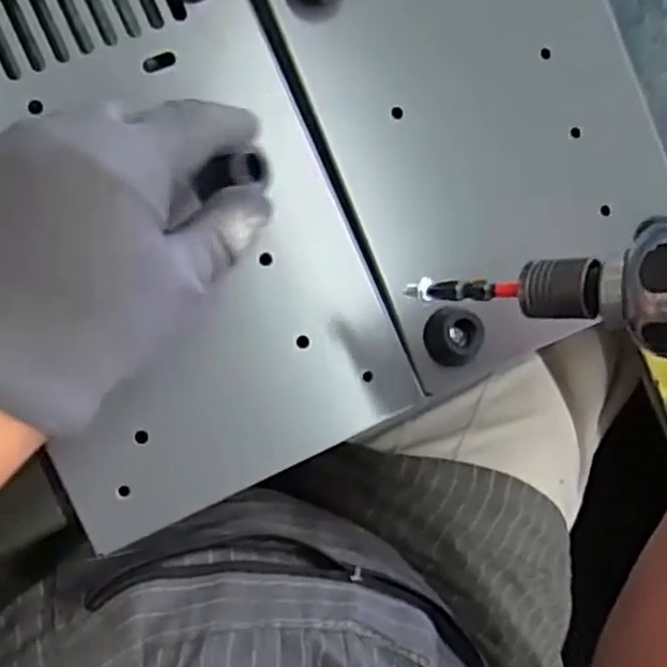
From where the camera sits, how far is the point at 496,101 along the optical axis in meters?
0.350

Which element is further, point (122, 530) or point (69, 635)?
point (69, 635)

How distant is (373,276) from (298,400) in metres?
0.062

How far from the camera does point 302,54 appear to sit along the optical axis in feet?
1.068

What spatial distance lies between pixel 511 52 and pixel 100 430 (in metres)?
0.242

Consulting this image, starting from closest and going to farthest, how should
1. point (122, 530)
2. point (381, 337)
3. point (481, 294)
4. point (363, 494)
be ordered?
point (481, 294) < point (122, 530) < point (381, 337) < point (363, 494)

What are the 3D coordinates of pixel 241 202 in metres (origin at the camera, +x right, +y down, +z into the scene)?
(-0.035, -0.048, 0.284)

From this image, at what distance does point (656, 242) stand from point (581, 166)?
0.159m

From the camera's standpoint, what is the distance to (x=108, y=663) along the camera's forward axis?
0.306 m

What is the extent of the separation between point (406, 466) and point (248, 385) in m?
0.206

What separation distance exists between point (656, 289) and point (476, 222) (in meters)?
0.141

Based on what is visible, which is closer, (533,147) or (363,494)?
(533,147)

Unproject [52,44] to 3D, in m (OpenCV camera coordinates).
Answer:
(-0.111, -0.113, 0.303)

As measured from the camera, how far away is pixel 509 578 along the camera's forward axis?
470 millimetres

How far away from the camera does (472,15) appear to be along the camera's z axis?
348 mm

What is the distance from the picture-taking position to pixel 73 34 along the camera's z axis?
305mm

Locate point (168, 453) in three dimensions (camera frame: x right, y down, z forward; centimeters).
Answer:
(-6.7, 4.9, 29.7)

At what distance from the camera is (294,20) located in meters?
0.325

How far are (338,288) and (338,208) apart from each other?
34mm

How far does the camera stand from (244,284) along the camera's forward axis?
1.013ft

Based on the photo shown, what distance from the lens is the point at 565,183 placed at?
0.350m

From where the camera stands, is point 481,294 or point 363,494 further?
point 363,494

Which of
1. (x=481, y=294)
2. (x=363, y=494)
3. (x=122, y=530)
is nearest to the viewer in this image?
(x=481, y=294)
